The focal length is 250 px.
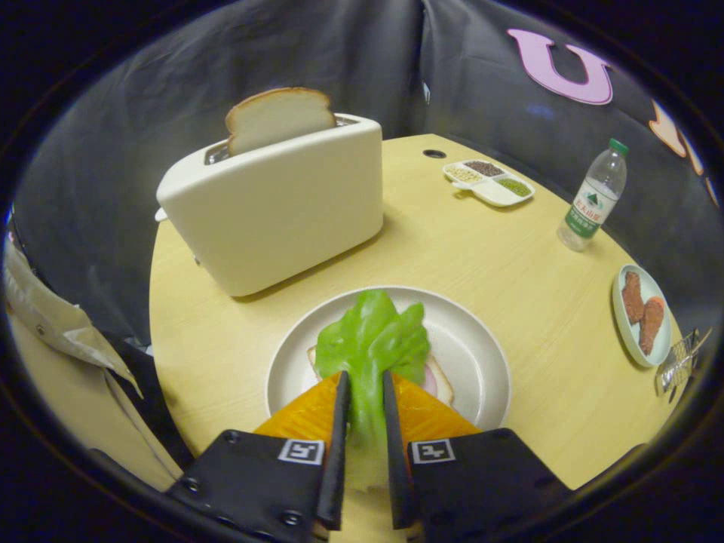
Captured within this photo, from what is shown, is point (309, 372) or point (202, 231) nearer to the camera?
point (202, 231)

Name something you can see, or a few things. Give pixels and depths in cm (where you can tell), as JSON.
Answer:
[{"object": "metal utensil", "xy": [679, 363]}, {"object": "cream toaster", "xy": [275, 207], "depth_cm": 19.0}, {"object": "round white plate", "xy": [478, 343], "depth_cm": 19.3}, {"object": "leafy greens", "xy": [372, 340], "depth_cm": 14.8}, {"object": "clear water bottle", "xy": [591, 197]}, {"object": "round wooden table", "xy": [532, 279], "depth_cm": 25.9}]

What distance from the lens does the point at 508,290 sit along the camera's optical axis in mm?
252

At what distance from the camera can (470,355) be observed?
194 millimetres

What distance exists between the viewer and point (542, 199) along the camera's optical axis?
0.377 m

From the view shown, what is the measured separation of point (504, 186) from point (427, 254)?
249mm

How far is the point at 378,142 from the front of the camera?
19.8 centimetres

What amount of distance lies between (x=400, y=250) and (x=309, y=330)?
160 millimetres

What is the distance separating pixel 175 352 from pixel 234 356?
0.306 feet

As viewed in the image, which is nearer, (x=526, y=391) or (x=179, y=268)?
(x=526, y=391)

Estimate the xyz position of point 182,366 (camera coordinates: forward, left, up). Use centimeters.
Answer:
(20.8, 20.8, -12.0)

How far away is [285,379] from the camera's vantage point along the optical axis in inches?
7.19

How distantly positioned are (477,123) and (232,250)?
71.6 cm

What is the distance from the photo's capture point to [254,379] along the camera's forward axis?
20.3cm

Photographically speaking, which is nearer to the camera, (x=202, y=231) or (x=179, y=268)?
(x=202, y=231)

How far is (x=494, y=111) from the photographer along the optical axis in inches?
17.73

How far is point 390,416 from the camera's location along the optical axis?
0.086 meters

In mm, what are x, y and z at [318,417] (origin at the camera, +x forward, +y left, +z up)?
(88, 20, -71)
